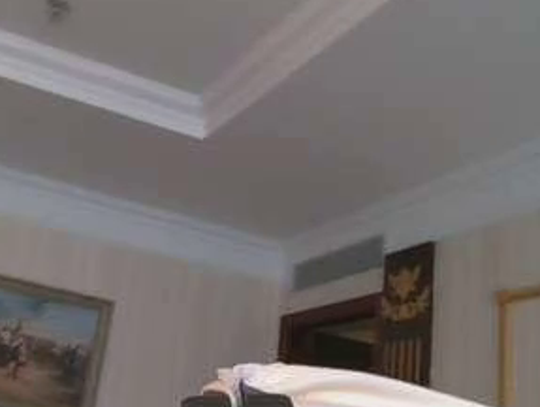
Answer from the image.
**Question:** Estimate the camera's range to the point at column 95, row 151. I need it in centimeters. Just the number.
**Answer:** 315

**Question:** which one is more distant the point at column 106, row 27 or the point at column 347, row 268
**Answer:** point at column 347, row 268

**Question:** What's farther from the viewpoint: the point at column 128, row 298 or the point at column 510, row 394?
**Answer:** point at column 128, row 298

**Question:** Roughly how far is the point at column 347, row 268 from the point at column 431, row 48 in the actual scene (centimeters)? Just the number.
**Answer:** 157

